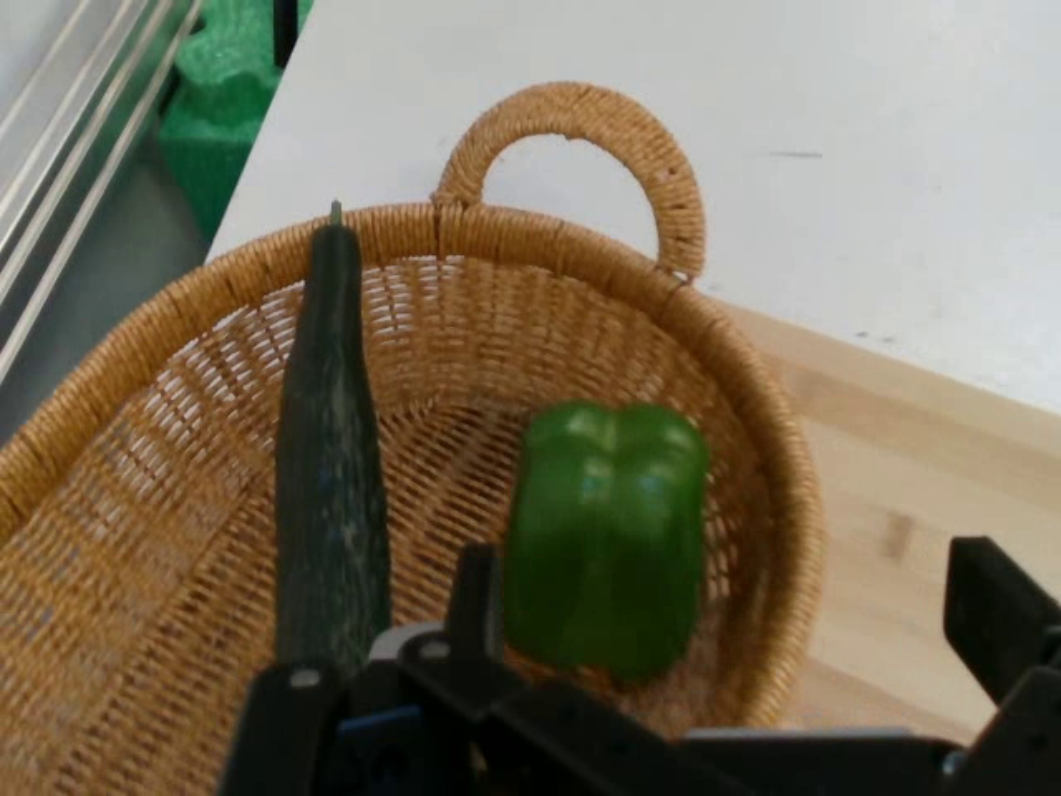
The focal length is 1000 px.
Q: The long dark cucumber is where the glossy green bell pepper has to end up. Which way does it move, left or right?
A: Left.
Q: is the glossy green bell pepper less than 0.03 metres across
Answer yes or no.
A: No.
